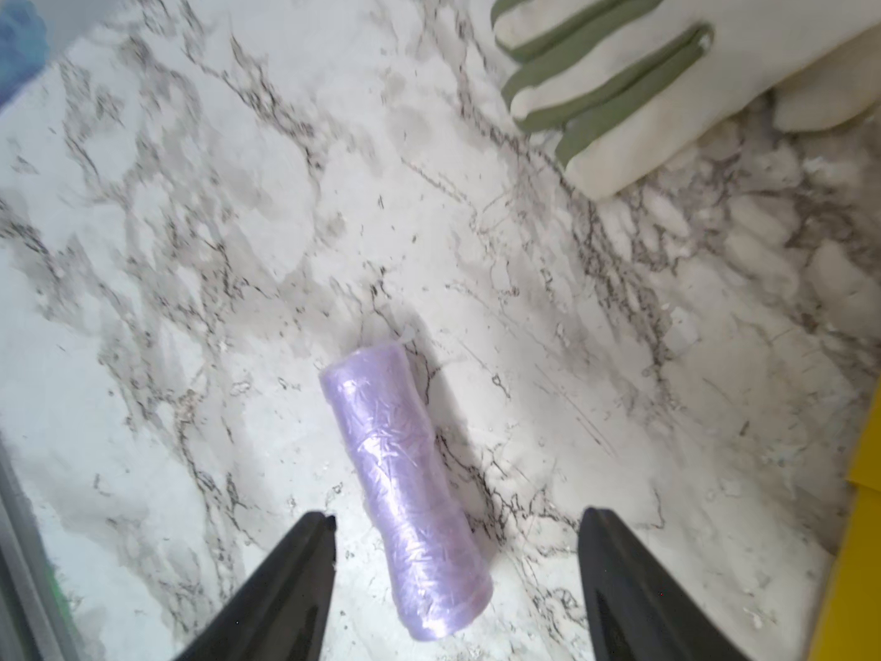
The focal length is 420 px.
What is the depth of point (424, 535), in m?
0.153
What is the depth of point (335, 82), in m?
0.222
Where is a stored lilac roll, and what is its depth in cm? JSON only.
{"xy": [441, 579], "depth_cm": 14.9}
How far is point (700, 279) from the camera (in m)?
0.176
